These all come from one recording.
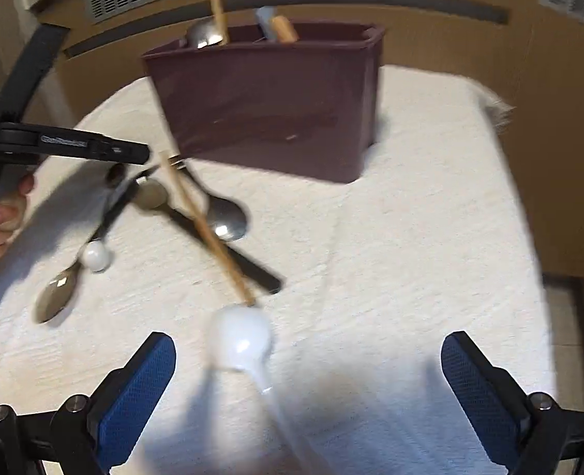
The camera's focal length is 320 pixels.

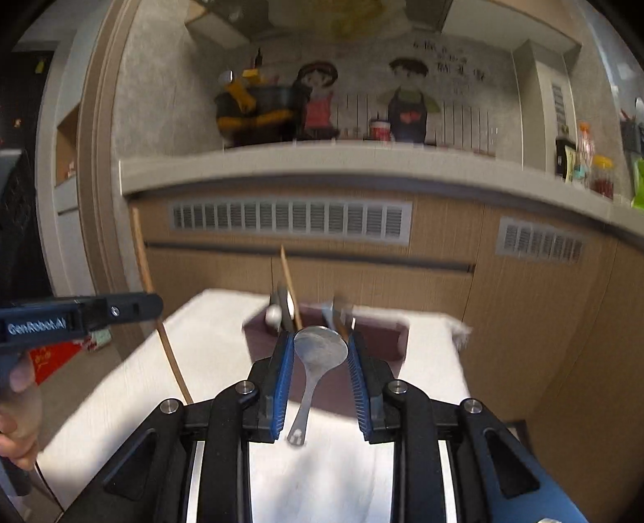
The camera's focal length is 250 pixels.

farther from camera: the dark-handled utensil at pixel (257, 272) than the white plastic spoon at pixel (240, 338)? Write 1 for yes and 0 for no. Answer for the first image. 1
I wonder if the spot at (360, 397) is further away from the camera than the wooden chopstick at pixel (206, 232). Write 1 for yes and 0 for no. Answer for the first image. 0
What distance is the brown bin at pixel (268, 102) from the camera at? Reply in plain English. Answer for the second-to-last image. The camera is separated from the brown bin at pixel (268, 102) by 203 millimeters.
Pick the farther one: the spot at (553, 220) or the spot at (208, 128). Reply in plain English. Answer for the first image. Of the spot at (553, 220) and the spot at (208, 128), the one sitting further away is the spot at (553, 220).
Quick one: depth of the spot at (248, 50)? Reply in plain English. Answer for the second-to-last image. The spot at (248, 50) lies at roughly 176 millimeters from the camera.
